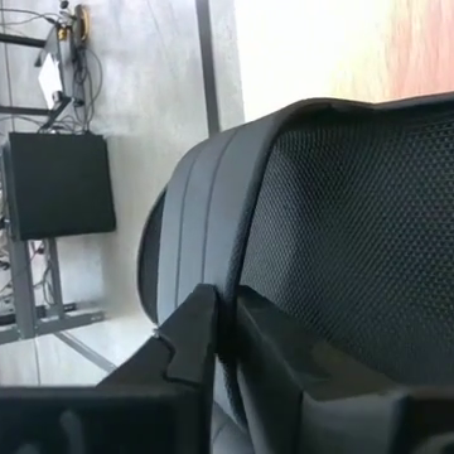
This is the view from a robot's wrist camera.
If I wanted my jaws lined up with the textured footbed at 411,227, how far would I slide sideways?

right 1.9 inches

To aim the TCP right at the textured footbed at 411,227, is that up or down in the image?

up

